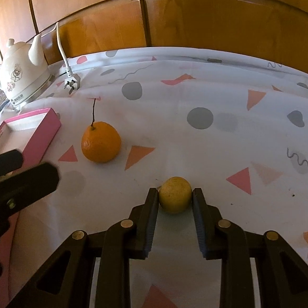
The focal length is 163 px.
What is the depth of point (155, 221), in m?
0.10
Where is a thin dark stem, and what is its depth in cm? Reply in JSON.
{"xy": [93, 113], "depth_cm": 18.9}
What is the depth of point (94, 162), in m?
0.15
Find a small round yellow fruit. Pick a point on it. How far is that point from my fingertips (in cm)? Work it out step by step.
Where the fingertips would meet: at (176, 194), depth ≈ 12.9 cm
Small round yellow fruit: at (175, 198), depth ≈ 10.9 cm
Ahead = object depth − fingertip depth = 10.9 − 12.9 = -2.0 cm
Right of the fingertips ≈ -0.1 cm
Down from the fingertips ≈ -0.2 cm
Total distance = √(ahead² + right² + down²) = √((-2.0)² + (-0.1)² + (-0.2)²) = 2.0 cm
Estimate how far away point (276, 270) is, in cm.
4.0
